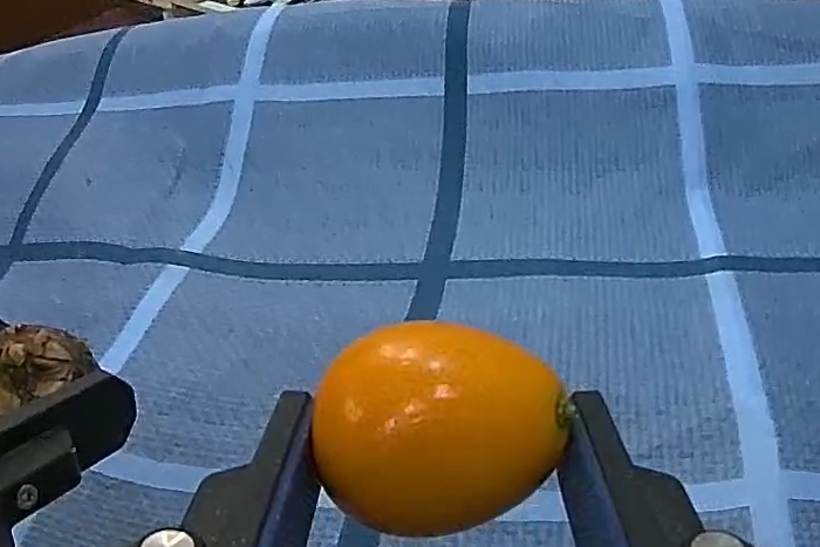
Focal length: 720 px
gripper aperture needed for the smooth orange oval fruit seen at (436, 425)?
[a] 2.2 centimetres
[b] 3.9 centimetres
[b] 3.9 centimetres
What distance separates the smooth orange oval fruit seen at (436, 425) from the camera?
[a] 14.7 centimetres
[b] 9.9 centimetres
[b] 9.9 centimetres
